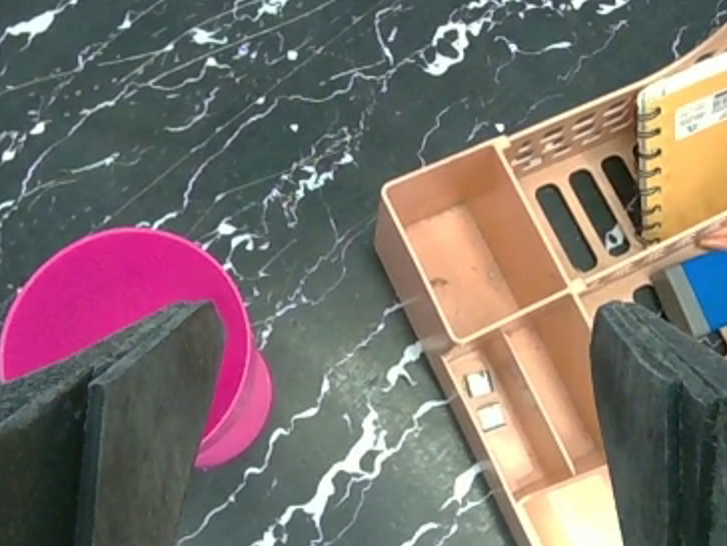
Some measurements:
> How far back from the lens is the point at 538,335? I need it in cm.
Depth: 43.0 centimeters.
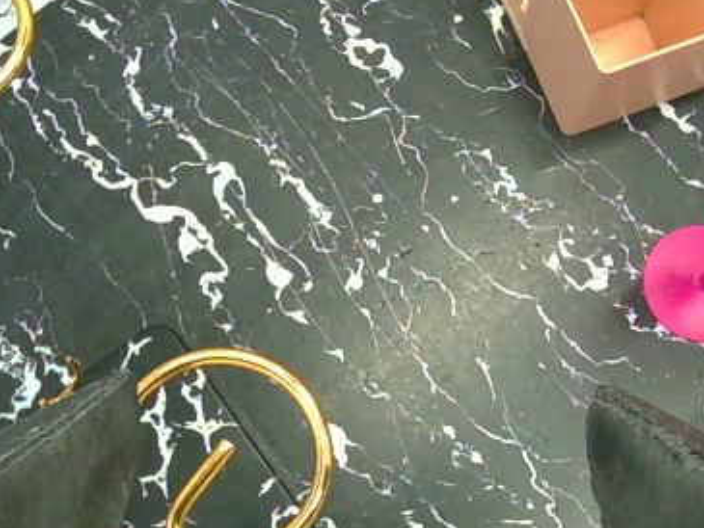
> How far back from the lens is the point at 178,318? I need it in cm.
Depth: 47.7 centimeters.
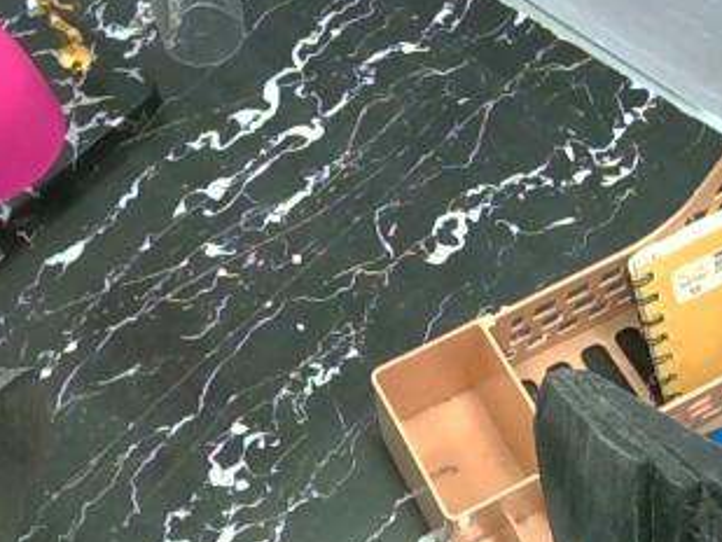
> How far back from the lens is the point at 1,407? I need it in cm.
Depth: 13.1 centimeters.
